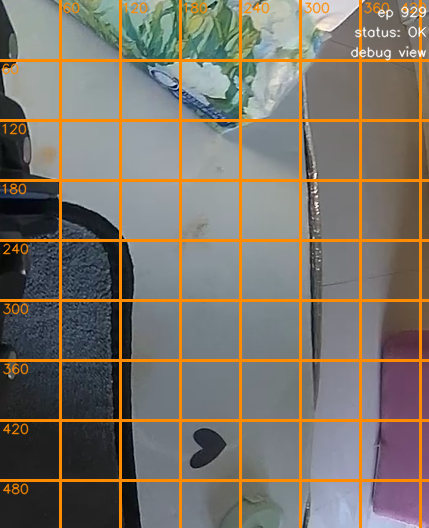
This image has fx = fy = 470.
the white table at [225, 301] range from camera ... 28.4 centimeters
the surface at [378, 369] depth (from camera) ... 157.3 centimeters
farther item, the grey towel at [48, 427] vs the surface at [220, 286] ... the surface at [220, 286]
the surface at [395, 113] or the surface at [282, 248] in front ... the surface at [282, 248]
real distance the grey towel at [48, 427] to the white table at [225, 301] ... 12.9 centimeters
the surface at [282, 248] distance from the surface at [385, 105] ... 148.6 centimeters
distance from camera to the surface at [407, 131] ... 163.4 centimeters
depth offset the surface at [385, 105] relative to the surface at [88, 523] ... 134.2 centimeters
